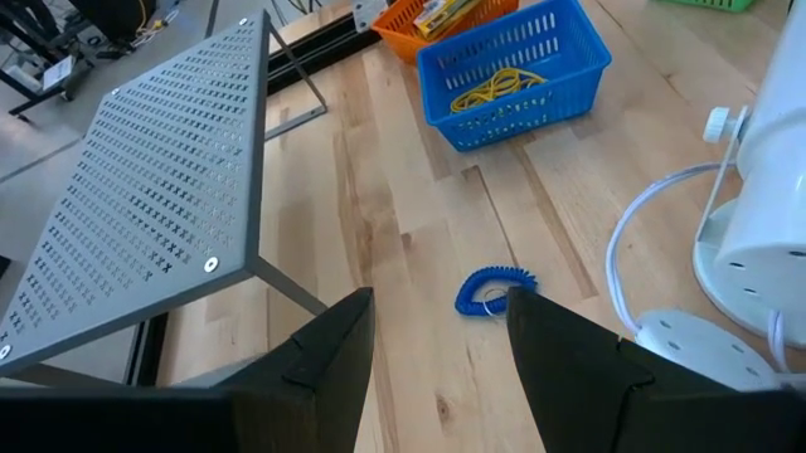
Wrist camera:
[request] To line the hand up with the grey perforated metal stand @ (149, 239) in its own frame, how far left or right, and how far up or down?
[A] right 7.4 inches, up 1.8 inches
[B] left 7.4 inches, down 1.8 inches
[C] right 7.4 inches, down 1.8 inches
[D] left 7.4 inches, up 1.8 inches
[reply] [B] left 7.4 inches, down 1.8 inches
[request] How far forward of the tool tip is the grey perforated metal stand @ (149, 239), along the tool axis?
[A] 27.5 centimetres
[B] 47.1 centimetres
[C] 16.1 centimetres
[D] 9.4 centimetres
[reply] [C] 16.1 centimetres
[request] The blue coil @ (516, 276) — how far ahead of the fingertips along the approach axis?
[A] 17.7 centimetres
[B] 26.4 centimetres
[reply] [A] 17.7 centimetres
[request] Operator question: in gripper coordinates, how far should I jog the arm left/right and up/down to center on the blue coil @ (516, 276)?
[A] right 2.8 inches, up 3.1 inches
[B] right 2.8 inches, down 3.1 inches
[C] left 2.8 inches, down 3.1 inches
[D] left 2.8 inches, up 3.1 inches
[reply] [B] right 2.8 inches, down 3.1 inches
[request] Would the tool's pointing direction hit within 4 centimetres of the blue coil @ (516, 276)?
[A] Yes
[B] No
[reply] [B] No
